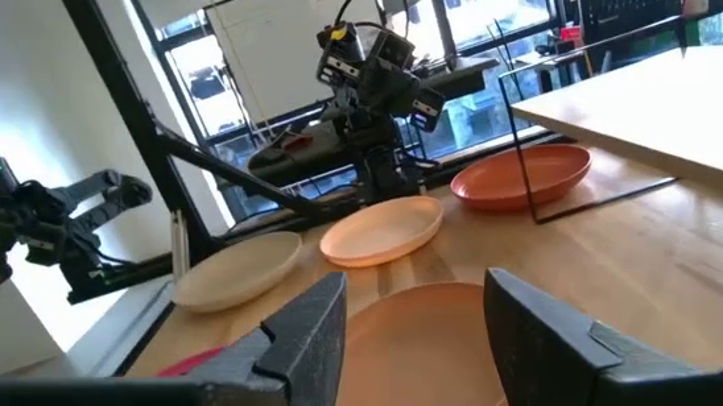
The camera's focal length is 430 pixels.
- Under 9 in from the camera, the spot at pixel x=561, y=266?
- Nope
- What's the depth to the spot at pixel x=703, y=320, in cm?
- 29.6 cm
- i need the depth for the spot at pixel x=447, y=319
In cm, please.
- 39.4 cm
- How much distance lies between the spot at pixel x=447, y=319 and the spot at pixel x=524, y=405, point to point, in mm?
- 326 mm
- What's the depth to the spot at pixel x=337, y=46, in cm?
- 56.7 cm
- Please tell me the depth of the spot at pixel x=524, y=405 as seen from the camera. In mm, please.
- 80 mm
